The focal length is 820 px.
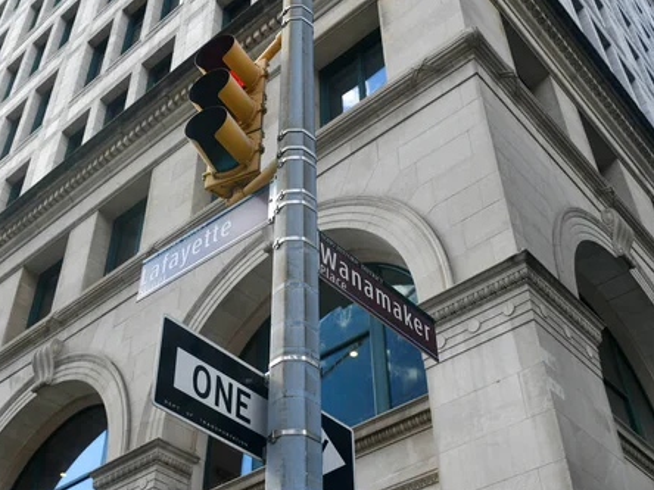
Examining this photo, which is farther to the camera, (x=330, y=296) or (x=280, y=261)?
(x=330, y=296)

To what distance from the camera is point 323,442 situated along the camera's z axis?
543 centimetres

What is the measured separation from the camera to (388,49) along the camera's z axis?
1541 cm

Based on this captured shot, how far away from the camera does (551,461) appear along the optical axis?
28.5 feet

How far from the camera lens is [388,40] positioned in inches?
613

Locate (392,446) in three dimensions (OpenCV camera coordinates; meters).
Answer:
(0.85, 2.63, 10.72)

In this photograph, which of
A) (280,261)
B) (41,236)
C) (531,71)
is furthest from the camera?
(41,236)

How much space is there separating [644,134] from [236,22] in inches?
416

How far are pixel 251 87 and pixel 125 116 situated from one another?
14856mm

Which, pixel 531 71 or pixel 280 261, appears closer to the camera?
pixel 280 261

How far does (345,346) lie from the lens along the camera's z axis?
13.3 m

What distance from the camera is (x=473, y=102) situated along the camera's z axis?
1292 cm

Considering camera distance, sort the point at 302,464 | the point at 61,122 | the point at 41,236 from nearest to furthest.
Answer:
the point at 302,464 < the point at 41,236 < the point at 61,122

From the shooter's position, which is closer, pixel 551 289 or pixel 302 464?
pixel 302 464

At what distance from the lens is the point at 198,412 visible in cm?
488

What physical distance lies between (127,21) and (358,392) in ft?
62.9

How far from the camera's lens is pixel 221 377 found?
5.16 metres

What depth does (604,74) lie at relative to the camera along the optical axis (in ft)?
64.8

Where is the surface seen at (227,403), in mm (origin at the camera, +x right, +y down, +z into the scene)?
(-608, 973, 5005)

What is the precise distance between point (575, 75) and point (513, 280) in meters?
10.3

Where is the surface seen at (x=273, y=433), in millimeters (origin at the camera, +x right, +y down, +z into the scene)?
(-323, 1132, 4920)

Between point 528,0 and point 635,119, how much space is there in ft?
15.6

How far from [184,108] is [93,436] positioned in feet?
25.9
